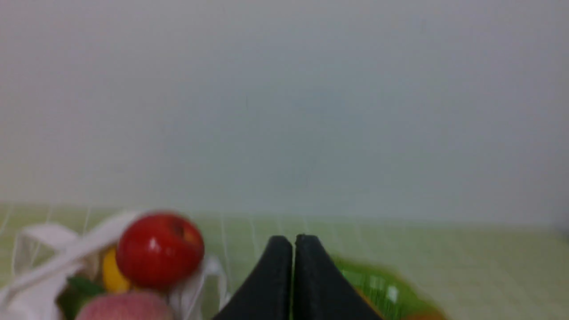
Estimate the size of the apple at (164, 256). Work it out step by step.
Physical size: about 7.1 cm
Edge pixels: (132, 224), (186, 278)
Size in the image = sqrt((186 - 132)^2 + (278 - 224)^2) = 76 px
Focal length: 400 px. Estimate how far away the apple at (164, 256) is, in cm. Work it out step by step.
Distance from the camera = focal length * physical size / size in the image = 400 * 7.1 / 76 = 37.4 cm
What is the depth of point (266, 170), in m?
0.616
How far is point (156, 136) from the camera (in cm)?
54.6
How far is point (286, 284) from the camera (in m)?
0.089
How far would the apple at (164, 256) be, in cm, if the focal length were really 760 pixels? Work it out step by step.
Distance from the camera = focal length * physical size / size in the image = 760 * 7.1 / 76 = 71.0 cm
